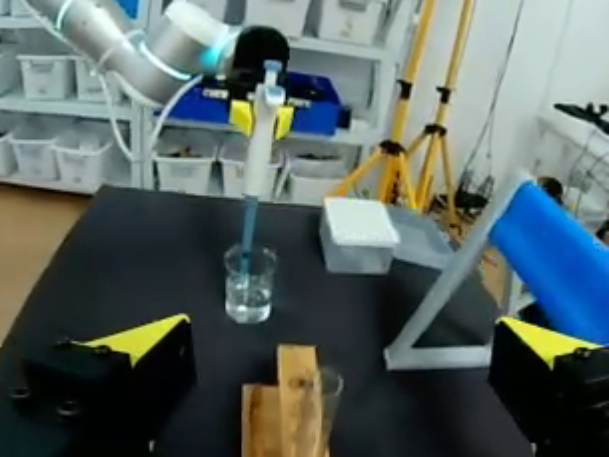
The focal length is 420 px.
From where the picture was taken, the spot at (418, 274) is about 0.67 meters away.
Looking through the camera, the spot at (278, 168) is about 2.15 meters away.
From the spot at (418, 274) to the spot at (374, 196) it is 1.56 meters.
